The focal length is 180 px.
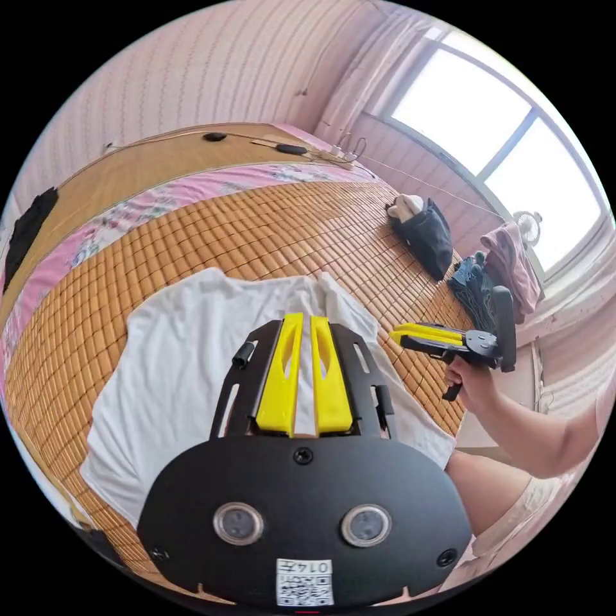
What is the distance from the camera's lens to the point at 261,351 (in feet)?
0.290

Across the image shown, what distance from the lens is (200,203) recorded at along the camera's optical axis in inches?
12.84

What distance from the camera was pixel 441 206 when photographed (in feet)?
3.895

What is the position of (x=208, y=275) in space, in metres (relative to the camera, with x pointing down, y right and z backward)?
(-0.058, -0.158, -0.250)

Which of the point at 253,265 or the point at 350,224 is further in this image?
the point at 350,224

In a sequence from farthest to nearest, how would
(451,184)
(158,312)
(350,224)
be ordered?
1. (451,184)
2. (350,224)
3. (158,312)

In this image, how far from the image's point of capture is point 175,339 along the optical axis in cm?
20.3

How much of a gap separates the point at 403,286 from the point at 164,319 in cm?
49.8

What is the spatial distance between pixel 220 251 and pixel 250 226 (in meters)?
0.093

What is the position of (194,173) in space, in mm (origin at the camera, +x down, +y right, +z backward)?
(-420, -351, -375)

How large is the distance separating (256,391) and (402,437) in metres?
0.305

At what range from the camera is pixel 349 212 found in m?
0.491

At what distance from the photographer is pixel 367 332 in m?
0.309

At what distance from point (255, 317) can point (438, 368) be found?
397 millimetres

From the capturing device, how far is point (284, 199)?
0.421m

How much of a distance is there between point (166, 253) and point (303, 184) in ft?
1.496

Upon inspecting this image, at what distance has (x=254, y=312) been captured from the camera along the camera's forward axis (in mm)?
261

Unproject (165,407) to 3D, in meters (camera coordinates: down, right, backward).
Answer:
(0.117, -0.183, -0.164)

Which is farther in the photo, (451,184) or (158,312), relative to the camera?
(451,184)

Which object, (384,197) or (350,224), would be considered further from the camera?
(384,197)

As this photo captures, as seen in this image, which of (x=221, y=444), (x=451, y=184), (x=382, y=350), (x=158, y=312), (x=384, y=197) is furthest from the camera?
(x=451, y=184)

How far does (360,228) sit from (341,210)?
0.083m

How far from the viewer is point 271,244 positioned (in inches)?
13.14
